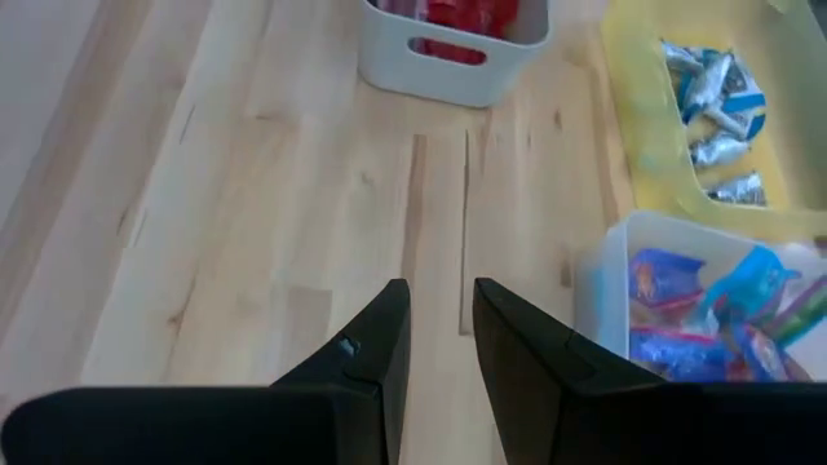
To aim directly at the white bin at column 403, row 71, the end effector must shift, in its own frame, up.
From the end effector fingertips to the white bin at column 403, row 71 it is 255 mm.
